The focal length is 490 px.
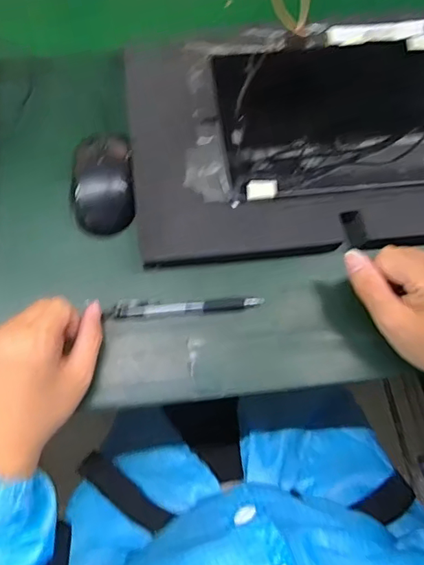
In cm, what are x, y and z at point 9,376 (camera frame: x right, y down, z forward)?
(-15.5, 6.8, 36.6)

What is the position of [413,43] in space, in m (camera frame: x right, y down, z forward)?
(0.207, -0.257, 0.519)

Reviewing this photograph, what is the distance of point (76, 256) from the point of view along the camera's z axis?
467mm

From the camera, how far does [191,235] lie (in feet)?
1.491

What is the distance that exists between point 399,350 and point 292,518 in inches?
6.01

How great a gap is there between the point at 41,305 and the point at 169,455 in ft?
0.909

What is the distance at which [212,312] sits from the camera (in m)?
0.449

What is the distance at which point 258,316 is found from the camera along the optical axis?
1.492 feet

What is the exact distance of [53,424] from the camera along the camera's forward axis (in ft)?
1.266

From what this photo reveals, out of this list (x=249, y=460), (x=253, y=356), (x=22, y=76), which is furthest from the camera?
(x=249, y=460)

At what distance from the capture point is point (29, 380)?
36.3cm

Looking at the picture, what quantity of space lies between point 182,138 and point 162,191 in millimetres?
61

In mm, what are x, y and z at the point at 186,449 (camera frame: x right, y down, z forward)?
(-37, 184, 599)

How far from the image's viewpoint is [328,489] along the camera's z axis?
1.827ft

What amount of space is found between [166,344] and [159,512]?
19.3cm

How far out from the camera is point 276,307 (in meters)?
0.456

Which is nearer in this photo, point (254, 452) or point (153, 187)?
point (153, 187)

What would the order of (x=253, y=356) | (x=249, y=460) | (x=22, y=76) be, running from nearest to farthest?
1. (x=253, y=356)
2. (x=22, y=76)
3. (x=249, y=460)

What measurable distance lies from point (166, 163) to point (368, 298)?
8.40 inches

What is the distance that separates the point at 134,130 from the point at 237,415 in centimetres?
36.6

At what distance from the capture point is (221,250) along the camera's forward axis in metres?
0.456

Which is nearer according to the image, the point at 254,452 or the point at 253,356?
the point at 253,356

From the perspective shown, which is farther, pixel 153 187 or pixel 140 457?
pixel 140 457
